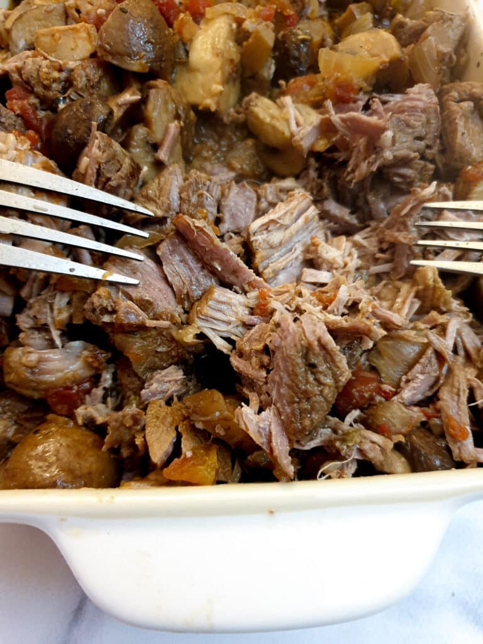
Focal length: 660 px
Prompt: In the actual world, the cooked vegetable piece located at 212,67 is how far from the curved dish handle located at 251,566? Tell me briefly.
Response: I'd say 20.4 centimetres.

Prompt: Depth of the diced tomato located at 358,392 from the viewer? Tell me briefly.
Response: Close to 22.9 centimetres.

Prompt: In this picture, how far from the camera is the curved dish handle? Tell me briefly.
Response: 19.0 centimetres or so.

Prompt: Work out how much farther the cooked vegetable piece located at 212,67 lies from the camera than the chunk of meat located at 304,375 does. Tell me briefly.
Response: Just about 7.0 centimetres.

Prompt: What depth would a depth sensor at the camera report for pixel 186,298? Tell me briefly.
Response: Roughly 25.1 centimetres.

